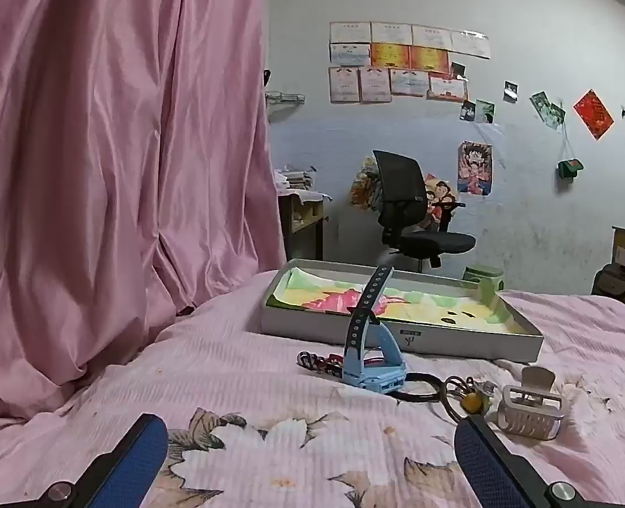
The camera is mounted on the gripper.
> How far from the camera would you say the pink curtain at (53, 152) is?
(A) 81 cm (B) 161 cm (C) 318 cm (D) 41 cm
D
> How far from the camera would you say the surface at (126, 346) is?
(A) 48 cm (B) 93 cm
A
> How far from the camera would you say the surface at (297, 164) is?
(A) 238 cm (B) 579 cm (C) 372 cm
A
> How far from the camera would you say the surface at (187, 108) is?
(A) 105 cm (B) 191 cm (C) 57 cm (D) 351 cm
A
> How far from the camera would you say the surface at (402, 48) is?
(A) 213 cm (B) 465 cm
A
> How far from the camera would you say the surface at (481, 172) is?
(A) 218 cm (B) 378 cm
A
